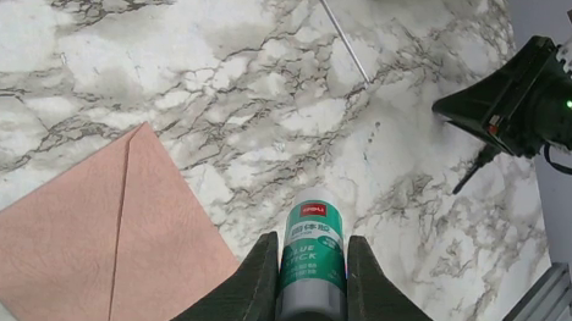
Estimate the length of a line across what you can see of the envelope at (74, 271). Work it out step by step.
Actual span ~ 10.9 cm
Opposite edges: (10, 312), (194, 197)
Apparent span = sqrt((194 - 10)**2 + (312 - 197)**2) = 217 px
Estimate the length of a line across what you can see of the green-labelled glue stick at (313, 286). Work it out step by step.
Actual span ~ 1.4 cm
Opposite edges: (279, 286), (346, 286)
Apparent span = 346 - 279 = 67 px
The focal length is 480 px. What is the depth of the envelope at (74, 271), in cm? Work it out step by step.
Distance from the camera = focal length * actual span / apparent span = 480 * 10.9 / 217 = 24.1 cm
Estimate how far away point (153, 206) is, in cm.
27.3
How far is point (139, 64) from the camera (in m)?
0.27
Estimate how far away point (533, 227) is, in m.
0.70
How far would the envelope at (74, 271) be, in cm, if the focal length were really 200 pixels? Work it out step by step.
Distance from the camera = focal length * actual span / apparent span = 200 * 10.9 / 217 = 10.0 cm
